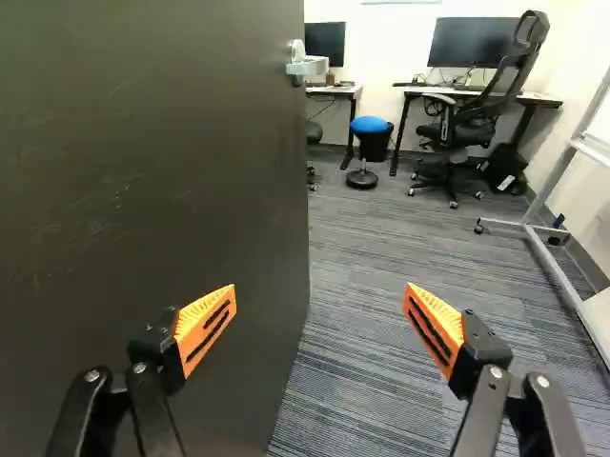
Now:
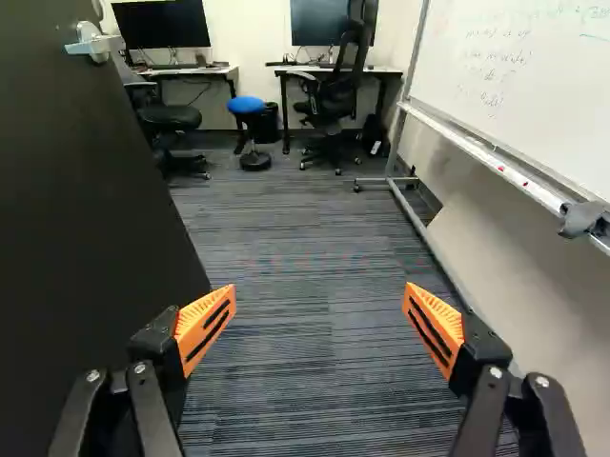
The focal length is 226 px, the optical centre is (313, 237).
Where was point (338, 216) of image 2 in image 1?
[453, 259]
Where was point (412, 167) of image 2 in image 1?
[559, 215]
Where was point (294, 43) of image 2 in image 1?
[429, 63]
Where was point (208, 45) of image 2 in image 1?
[341, 65]
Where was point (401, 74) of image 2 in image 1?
[561, 104]
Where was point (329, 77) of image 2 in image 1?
[471, 101]
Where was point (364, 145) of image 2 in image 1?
[488, 177]
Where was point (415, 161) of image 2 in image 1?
[565, 209]
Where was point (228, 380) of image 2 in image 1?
[319, 423]
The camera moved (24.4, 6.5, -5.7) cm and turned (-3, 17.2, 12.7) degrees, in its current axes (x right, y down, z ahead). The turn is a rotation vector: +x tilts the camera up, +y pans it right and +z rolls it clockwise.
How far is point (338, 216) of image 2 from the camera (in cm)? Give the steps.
Match in image 1: (453, 259)
Lens distortion: small
Without the rotation = (453, 259) rotated by (3, -17.2, -12.7) degrees = (372, 225)
Disparity in x = 372 - 338 = 34 px
Pixels from centre = 372 - 313 = 59 px
Depth = (focal length × move right - pixels from centre × move ahead) / disparity = (226 × 24.4 - 59 × (-5.7)) / 34 = (5514.4 - (-336.3)) / 34 = 5850.7 / 34 = 172.1 cm
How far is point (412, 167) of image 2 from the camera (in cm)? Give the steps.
Match in image 1: (559, 215)
Lens distortion: too large to triangulate
Depth ≈ 206.6 cm
